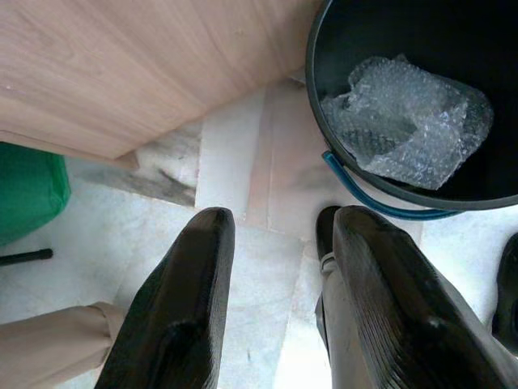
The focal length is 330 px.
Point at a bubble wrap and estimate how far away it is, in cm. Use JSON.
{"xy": [409, 121], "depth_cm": 48.8}
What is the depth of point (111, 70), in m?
0.36
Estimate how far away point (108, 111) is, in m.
0.44
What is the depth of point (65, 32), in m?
0.29
